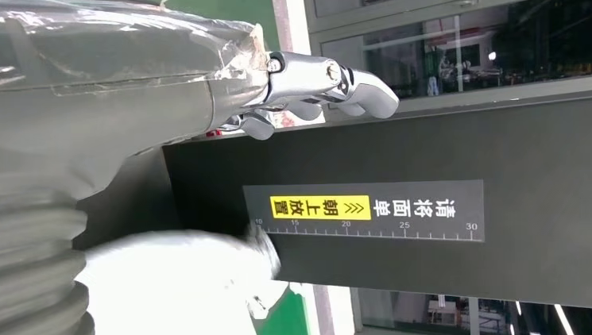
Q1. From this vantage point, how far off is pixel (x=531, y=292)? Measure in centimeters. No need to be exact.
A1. 24 centimeters.

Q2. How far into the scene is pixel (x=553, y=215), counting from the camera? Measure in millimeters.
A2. 223 millimeters.

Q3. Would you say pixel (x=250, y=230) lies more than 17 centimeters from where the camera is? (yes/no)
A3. Yes.

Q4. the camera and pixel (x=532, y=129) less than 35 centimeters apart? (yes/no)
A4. Yes.

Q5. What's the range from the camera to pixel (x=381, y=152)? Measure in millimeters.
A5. 263 millimeters.

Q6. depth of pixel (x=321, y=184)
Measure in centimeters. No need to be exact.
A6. 29 centimeters.

